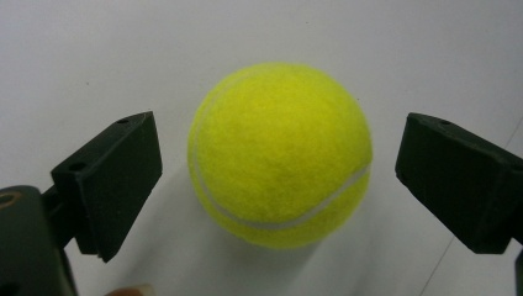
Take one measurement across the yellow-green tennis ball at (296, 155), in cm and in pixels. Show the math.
True size ≈ 5.7 cm
Endpoints: (188, 155), (371, 155)
Size in pixels = 371 - 188 = 183 px
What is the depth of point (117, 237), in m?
0.071
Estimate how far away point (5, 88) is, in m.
0.127
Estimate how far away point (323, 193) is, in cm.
7.2
